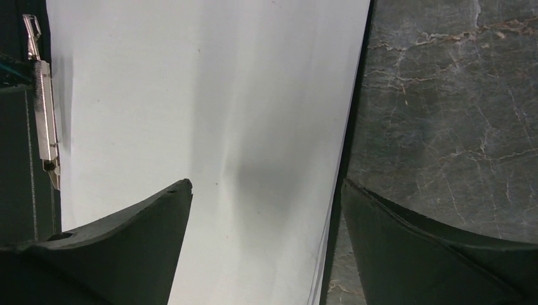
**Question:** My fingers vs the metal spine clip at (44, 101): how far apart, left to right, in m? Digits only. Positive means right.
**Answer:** -0.168

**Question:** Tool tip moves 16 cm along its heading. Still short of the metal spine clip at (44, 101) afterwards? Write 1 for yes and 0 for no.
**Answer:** 0

